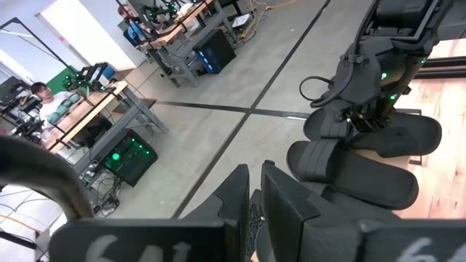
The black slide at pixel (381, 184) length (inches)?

10.4 in

